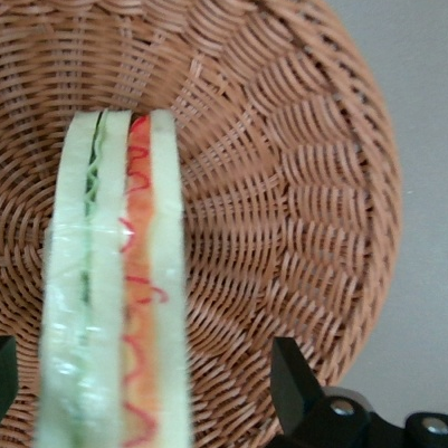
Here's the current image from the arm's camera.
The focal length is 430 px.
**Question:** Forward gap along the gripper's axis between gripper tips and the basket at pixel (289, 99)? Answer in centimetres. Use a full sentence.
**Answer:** Looking down the gripper's axis, the fingertips are behind the basket at pixel (289, 99) by 4.7 cm.

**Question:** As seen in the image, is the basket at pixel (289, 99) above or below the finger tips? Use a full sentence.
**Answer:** In the image, the basket at pixel (289, 99) is above the finger tips.

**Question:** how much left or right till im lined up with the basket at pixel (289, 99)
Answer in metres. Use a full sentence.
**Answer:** With respect to the gripper tips, the lateral displacement of the basket at pixel (289, 99) is 0.062 m to the right.

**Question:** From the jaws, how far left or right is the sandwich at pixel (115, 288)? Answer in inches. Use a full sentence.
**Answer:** In the left-right direction, the sandwich at pixel (115, 288) is displaced from the claw by 0.4 in to the left.

